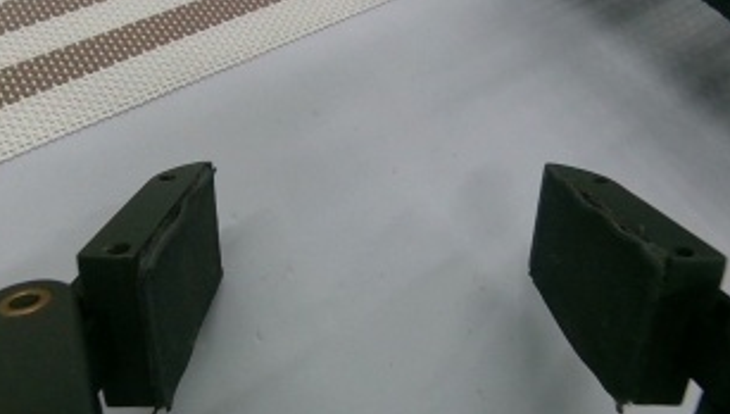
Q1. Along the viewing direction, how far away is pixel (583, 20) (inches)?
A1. 6.4 inches

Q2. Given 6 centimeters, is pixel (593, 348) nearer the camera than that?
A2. no

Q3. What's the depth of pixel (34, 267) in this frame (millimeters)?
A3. 103 millimeters

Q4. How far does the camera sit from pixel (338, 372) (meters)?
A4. 0.102 meters

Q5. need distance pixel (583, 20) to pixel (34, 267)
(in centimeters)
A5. 16.4 centimeters

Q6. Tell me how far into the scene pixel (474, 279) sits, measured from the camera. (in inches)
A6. 4.6 inches

